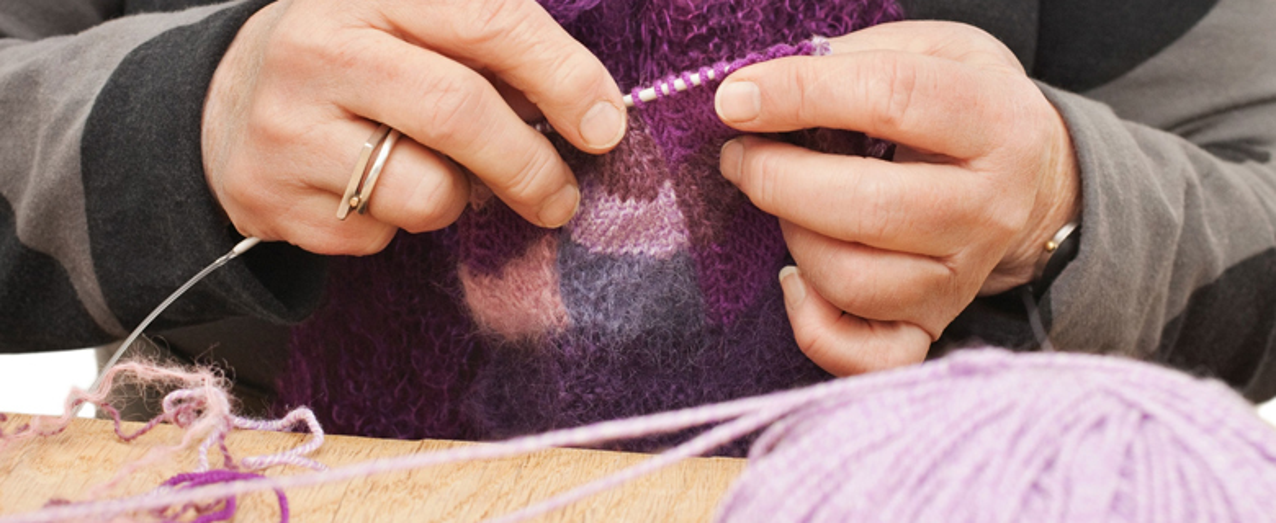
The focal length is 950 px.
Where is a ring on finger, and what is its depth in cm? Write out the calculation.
Location: (367, 170)
Opposite edges: (342, 219), (388, 126)
Size in pixels = sqrt((388 - 342)^2 + (219 - 126)^2) = 104 px
Actual size ≈ 2.4 cm
Distance from the camera = focal length * actual size / size in pixels = 950 * 2.4 / 104 = 21.9 cm
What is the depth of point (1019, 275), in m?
0.271
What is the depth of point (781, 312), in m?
0.258
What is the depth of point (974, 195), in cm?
22.5
